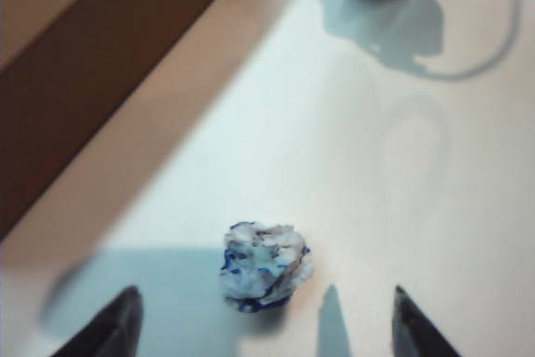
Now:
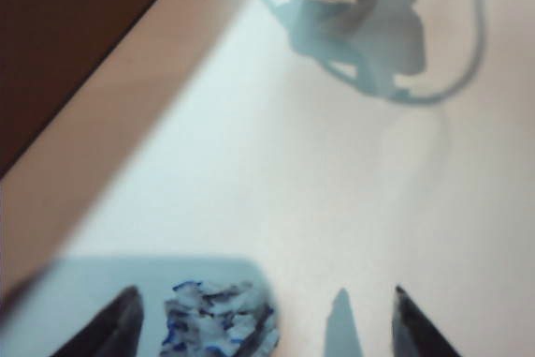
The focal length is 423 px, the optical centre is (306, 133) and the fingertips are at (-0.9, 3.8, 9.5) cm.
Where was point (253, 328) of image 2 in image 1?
[294, 258]
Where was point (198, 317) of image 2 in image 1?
[252, 246]
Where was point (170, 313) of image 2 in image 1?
[230, 243]
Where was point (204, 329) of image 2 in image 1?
[257, 254]
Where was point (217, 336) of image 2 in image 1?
[267, 261]
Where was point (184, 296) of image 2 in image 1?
[240, 233]
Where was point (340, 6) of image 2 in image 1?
[377, 1]
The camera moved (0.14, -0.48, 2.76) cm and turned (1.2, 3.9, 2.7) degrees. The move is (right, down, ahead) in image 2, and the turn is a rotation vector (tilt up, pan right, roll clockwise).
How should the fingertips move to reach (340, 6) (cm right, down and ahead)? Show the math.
Same point in image 1: (377, 1)
Lens distortion: small
Without the rotation = (377, 1) rotated by (-1.2, -3.9, -2.7) degrees = (341, 9)
Shift in y = 9 - 6 = 3 px, too small to triangulate
Depth by eye ≈ 19.0 cm
Right of the camera = (x - centre x) · depth / focal length = (340 - 306) · 19.0 / 423 = 1.5 cm
Down from the camera = (y - centre y) · depth / focal length = (6 - 133) · 19.0 / 423 = -5.7 cm
From the fingertips = (right, down, depth) - fingertips = (1.5, -5.7, 19.0) - (-0.9, 3.8, 9.5) = (2.4, -9.5, 9.5) cm
If I closed now, would that point be between the fingertips? no
